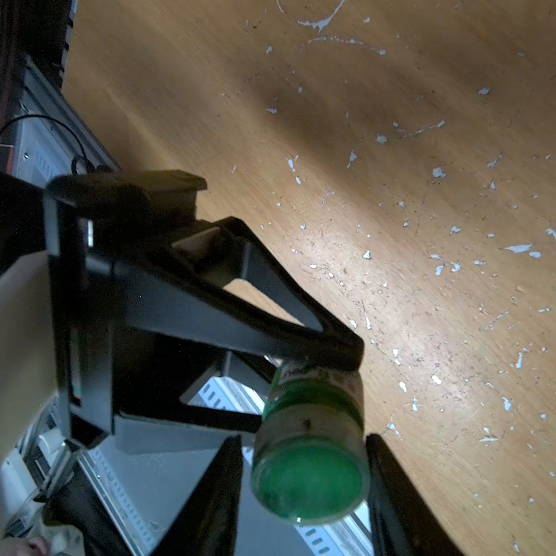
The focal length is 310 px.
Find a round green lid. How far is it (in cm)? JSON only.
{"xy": [311, 483], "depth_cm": 7.8}
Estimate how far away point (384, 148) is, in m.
0.242
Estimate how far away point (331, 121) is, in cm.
25.8
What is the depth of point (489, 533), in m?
0.261
